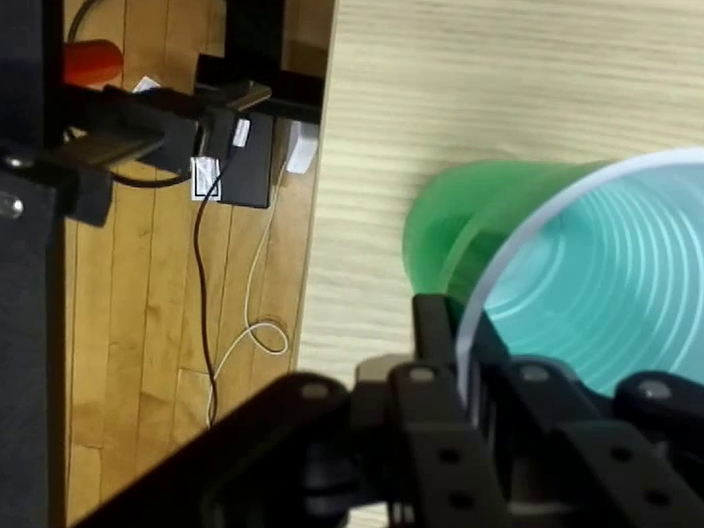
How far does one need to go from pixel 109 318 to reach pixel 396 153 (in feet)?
3.218

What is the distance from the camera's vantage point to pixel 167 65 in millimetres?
997

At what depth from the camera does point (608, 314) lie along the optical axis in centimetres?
22.6

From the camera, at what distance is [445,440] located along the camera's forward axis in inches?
4.04

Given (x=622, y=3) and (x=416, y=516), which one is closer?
(x=416, y=516)

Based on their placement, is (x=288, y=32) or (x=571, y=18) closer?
(x=571, y=18)

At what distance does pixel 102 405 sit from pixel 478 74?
3.628ft

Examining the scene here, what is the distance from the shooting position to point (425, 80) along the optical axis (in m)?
0.267

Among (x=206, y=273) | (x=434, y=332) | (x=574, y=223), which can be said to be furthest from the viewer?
(x=206, y=273)

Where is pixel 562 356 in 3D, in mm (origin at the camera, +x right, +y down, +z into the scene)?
(64, 28, 228)

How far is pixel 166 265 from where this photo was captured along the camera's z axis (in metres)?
1.125

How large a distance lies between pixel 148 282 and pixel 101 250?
0.284 feet

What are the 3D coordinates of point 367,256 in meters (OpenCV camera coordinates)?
(0.006, -0.003, 0.290)

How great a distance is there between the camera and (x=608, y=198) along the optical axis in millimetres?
224

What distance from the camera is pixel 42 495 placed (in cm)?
27.4

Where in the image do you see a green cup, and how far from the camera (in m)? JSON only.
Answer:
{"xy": [684, 283], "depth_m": 0.198}

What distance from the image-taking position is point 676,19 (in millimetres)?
253

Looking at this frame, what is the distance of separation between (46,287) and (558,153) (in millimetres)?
188
